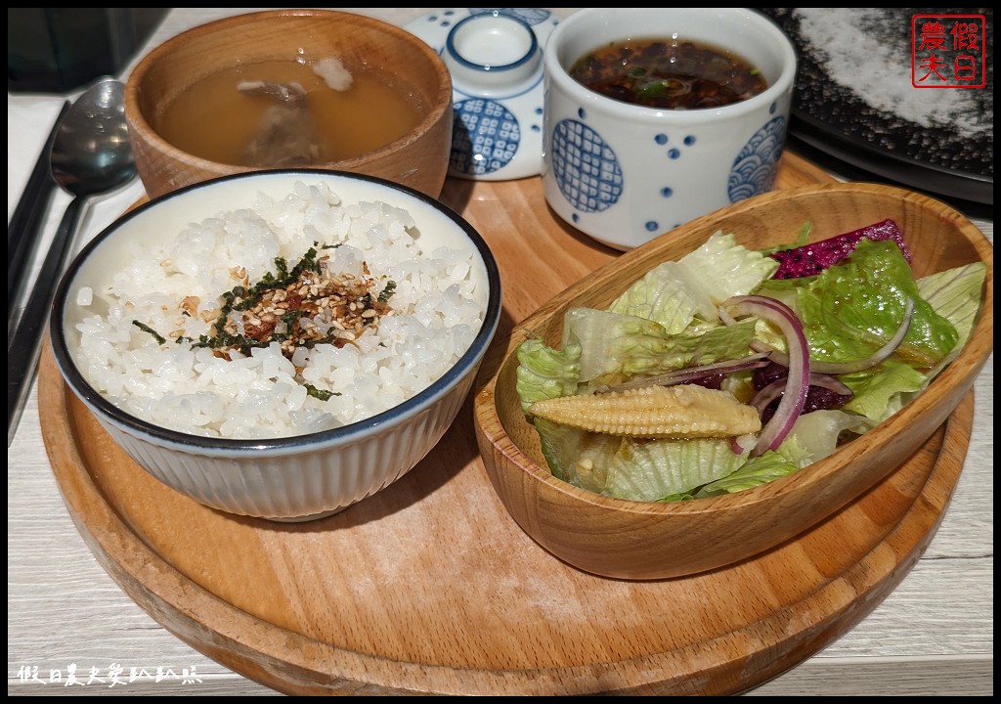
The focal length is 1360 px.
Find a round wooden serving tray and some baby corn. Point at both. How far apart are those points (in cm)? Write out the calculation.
Round wooden serving tray: pixel (473, 562), depth ≈ 40.1 cm
Baby corn: pixel (653, 412), depth ≈ 38.3 cm
Gap across the image ≈ 6.8 cm
Depth gap = 40.1 − 38.3 = 1.8 cm
Distance = √(gap across the image² + depth gap²) = √(6.8² + 1.8²) = 7.0 cm
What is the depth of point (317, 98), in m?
0.520
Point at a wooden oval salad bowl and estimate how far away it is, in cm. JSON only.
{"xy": [765, 504], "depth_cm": 35.9}
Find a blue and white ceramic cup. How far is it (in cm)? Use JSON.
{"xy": [660, 146], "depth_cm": 46.1}
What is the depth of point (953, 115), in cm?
56.3
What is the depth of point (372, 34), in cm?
51.6
